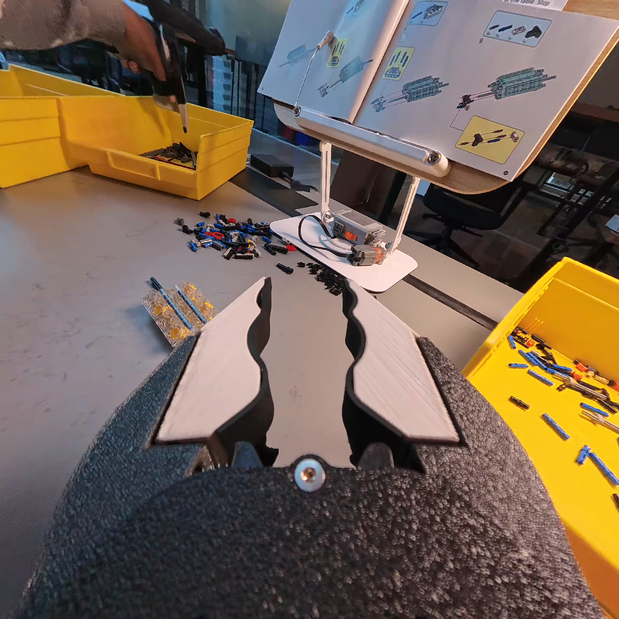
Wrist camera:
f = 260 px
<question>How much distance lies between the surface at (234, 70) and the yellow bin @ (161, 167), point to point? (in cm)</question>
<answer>605.1 centimetres</answer>
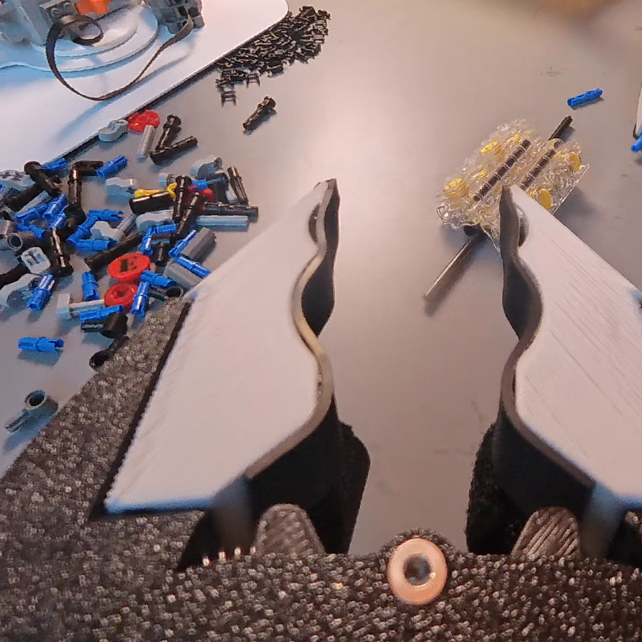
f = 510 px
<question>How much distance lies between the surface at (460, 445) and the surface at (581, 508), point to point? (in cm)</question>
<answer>12.1 centimetres</answer>
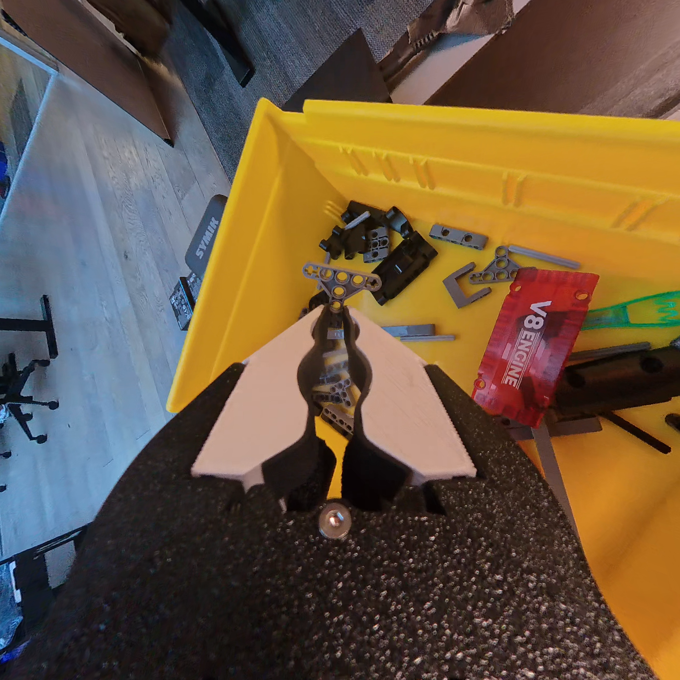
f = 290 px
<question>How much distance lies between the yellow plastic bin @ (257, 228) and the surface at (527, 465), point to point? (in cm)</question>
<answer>19.5 centimetres</answer>
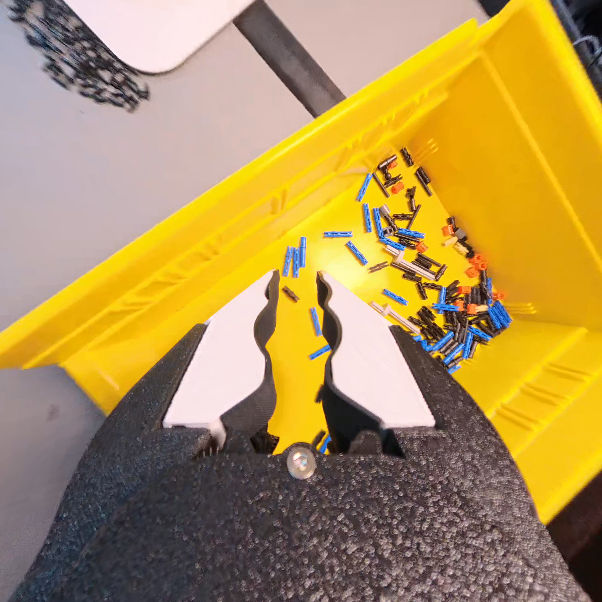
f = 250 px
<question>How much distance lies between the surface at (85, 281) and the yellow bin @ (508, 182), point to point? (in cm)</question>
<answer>24.0 centimetres</answer>
